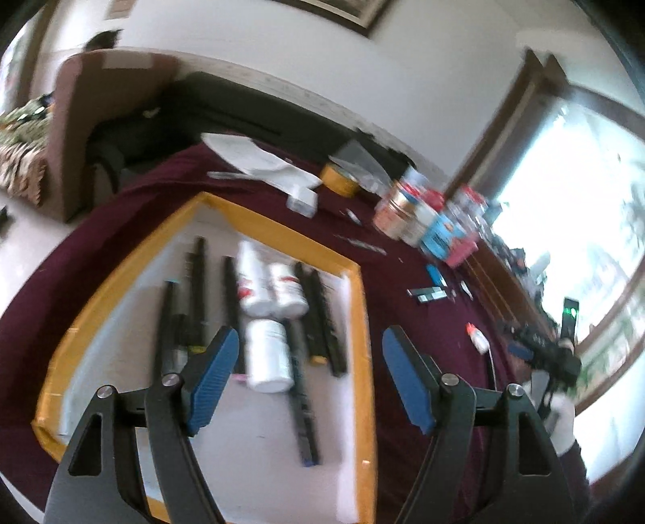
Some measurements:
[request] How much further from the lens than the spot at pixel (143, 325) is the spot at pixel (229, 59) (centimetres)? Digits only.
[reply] 101.2
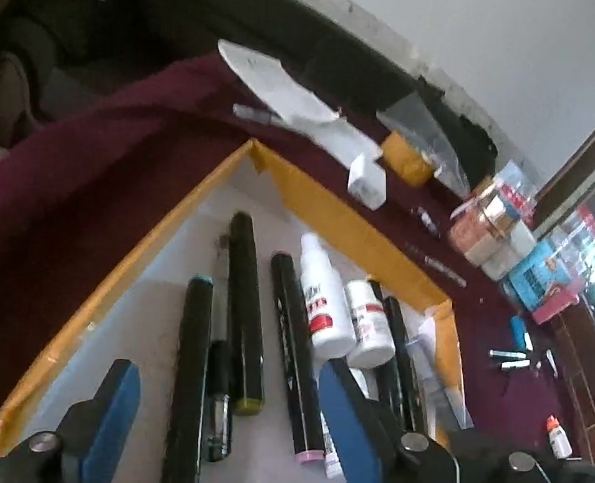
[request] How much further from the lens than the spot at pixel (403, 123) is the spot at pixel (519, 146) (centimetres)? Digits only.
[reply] 28.2
